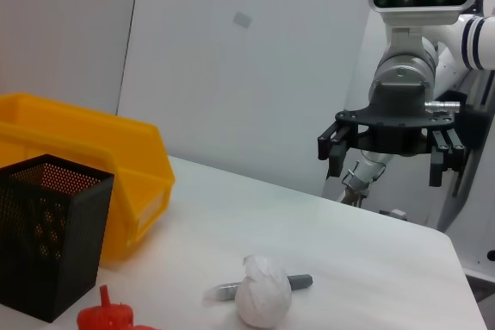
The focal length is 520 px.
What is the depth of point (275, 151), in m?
0.930
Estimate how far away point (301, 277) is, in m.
0.556
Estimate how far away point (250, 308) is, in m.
0.457
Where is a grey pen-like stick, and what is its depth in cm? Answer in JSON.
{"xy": [222, 293], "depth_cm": 50.3}
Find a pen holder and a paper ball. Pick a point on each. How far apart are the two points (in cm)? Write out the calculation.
Pen holder: pixel (48, 209), depth ≈ 40.4 cm
Paper ball: pixel (264, 293), depth ≈ 45.4 cm
Offset in the image plane ≈ 18.8 cm
Depth offset = 45.4 - 40.4 = 5.0 cm
Straight-line distance = √(offset in the image plane² + depth offset²) = √(18.8² + 5.0²) = 19.5 cm
